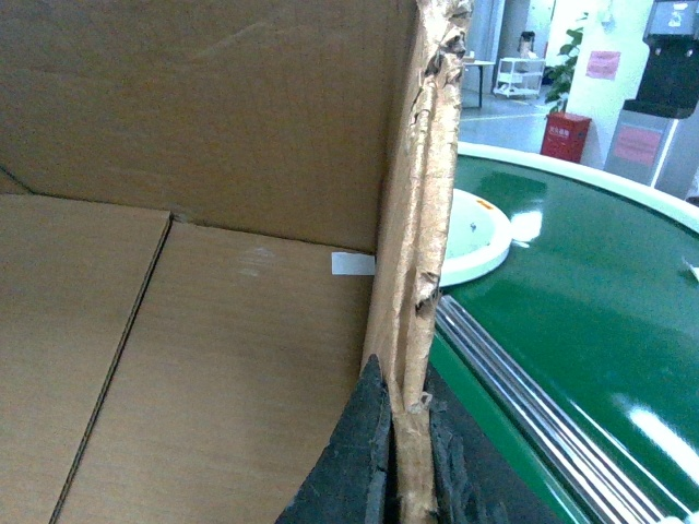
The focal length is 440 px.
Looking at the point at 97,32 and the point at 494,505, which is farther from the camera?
the point at 97,32

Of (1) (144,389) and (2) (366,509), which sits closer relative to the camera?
(2) (366,509)

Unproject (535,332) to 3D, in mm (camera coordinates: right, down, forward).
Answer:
(300, 103, 729)

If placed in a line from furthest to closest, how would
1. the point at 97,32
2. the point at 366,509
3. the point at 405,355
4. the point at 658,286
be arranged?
the point at 658,286 → the point at 97,32 → the point at 405,355 → the point at 366,509

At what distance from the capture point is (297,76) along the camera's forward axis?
187 mm

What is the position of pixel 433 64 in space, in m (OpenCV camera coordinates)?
(0.017, -0.045, 0.096)

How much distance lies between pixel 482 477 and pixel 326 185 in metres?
0.207

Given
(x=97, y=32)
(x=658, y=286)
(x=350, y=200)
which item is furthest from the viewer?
(x=658, y=286)

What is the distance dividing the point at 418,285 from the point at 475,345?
64.8 centimetres

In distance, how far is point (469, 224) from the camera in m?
1.153

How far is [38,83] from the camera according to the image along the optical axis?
217 millimetres

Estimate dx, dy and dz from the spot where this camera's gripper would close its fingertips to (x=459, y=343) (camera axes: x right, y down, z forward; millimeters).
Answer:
(157, 93, 600)

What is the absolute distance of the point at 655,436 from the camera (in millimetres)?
552

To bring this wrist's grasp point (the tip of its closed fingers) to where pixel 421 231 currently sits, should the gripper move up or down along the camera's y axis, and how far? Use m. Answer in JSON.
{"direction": "up", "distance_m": 0.031}

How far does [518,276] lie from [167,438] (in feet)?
2.545

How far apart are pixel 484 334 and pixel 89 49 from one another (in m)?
0.655

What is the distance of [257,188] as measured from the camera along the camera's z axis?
26.9 centimetres

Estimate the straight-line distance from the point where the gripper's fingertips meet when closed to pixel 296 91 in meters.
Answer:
0.143

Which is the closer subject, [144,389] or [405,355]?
[405,355]

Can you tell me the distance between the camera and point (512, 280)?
0.874 meters

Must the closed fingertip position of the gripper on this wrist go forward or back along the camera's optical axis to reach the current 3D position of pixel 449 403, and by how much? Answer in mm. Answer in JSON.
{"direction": "back", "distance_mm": 25}

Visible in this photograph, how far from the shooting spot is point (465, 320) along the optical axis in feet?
2.478

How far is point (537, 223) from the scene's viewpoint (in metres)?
1.118

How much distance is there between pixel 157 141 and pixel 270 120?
75mm

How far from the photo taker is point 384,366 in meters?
0.088

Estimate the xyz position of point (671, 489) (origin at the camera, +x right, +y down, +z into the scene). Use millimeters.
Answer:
(353, 245, 489)

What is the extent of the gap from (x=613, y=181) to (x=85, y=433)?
1450 mm
